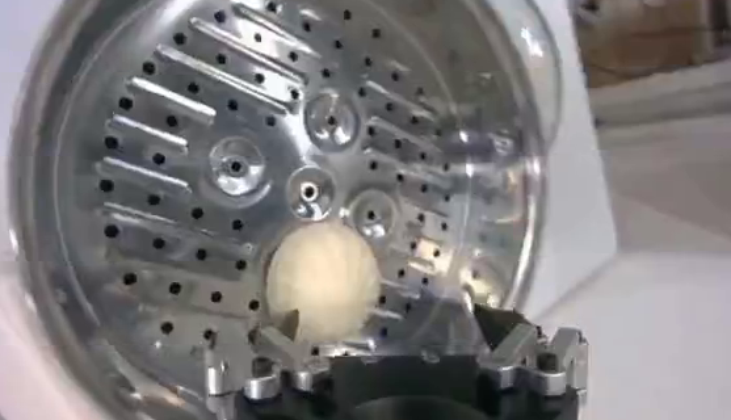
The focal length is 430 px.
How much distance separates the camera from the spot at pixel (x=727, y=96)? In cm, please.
about 108.0 centimeters
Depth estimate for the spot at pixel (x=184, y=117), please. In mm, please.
about 246 millimeters
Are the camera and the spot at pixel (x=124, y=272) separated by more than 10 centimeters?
yep
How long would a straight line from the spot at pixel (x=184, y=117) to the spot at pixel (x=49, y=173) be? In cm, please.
about 7.6 centimeters
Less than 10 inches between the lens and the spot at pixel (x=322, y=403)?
yep
